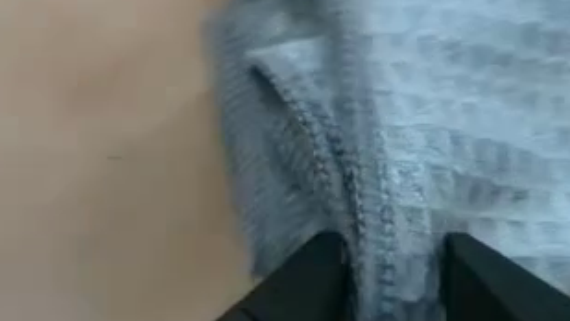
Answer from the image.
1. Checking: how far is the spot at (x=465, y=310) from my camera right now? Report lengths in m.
I'd estimate 0.088 m.
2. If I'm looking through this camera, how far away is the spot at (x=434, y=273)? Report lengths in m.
That's 0.108 m.
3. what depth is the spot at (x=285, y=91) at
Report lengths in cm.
Estimated at 12.5 cm.
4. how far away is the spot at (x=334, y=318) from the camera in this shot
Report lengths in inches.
3.5 in.
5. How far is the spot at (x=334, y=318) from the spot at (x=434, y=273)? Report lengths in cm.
Approximately 2.7 cm.
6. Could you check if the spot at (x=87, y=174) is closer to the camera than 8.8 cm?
no
